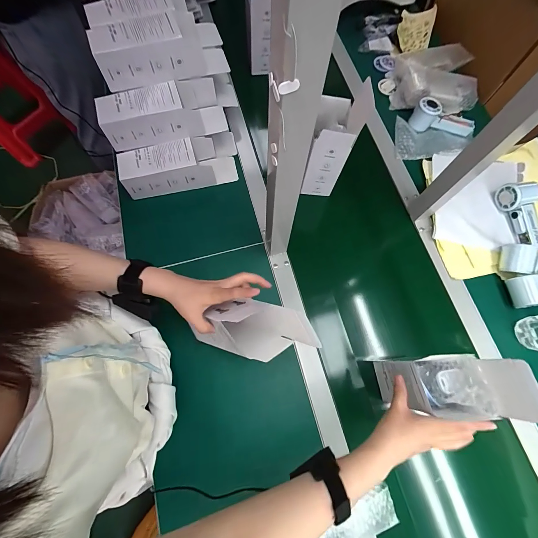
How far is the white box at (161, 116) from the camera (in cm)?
57.4
